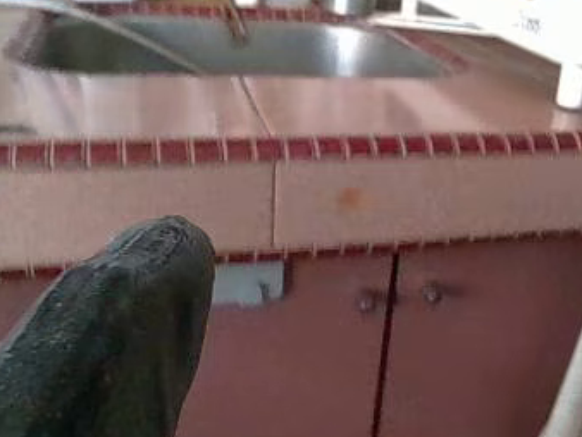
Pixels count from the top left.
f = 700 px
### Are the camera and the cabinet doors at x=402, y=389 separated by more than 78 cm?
no

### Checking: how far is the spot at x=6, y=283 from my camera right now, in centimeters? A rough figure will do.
About 44 cm from the camera.

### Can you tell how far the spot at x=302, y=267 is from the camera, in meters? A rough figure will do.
Close to 0.53 m.

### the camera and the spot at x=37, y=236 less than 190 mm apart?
no

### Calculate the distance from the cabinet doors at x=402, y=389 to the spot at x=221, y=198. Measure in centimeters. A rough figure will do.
That's roughly 29 cm.

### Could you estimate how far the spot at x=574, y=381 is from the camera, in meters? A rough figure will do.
It's roughly 0.55 m from the lens.

